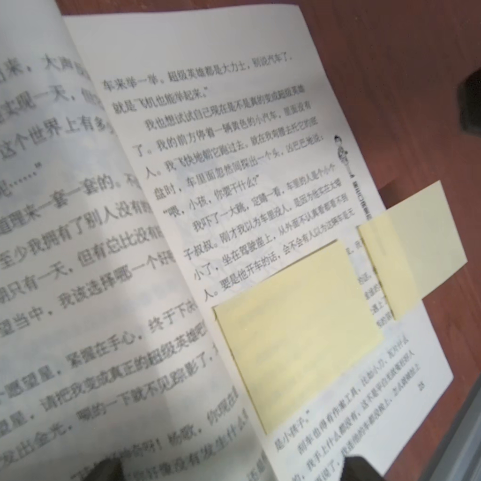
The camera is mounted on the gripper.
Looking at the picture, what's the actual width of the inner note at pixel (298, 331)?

Approximately 5.7 cm.

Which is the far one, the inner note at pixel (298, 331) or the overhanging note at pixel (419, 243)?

The overhanging note.

